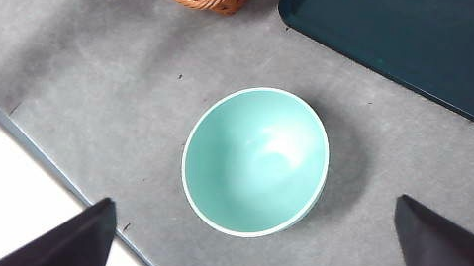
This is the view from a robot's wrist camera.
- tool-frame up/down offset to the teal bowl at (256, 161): down by 12 centimeters
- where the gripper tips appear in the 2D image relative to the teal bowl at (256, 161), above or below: below
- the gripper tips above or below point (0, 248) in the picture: above
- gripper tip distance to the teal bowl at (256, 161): 28 centimeters
